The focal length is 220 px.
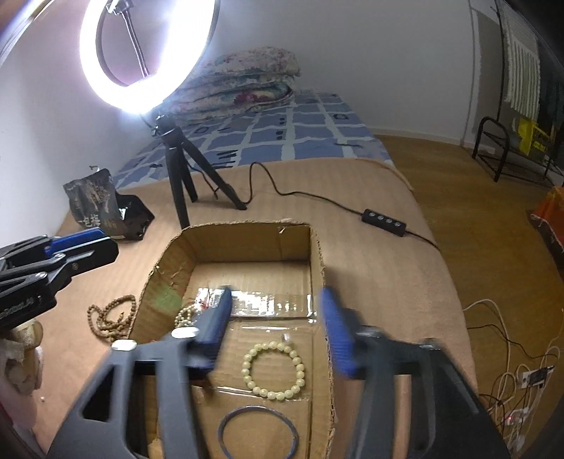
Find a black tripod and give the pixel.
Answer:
[179, 165]

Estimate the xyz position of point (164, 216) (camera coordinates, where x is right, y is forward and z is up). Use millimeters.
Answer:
(-225, 389, 35)

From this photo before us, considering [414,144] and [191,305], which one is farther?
[414,144]

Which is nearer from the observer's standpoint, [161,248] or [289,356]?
[289,356]

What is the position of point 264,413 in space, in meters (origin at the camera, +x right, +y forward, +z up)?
(-0.012, 0.146, -0.160)

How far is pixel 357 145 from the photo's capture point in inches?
20.71

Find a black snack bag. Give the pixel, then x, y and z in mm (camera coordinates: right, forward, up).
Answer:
[98, 208], at (-355, 322, 52)

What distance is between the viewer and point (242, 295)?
241 millimetres

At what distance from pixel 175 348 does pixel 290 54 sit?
1126 mm

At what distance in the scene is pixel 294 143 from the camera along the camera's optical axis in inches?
22.58

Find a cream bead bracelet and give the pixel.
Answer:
(273, 369)

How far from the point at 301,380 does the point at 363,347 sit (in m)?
0.136

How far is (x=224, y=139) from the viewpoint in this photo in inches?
27.00

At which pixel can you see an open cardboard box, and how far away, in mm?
(317,254), 206 mm

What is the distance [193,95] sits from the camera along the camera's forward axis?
83.7 centimetres

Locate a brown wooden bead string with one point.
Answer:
(112,316)

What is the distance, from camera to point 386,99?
3.781 feet

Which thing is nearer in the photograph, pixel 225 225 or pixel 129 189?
pixel 225 225

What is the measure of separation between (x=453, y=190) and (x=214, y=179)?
1173mm

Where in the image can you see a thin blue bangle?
[257, 432]

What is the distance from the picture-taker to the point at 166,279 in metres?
0.223

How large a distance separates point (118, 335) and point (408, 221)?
1.495ft

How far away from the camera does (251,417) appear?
144 mm
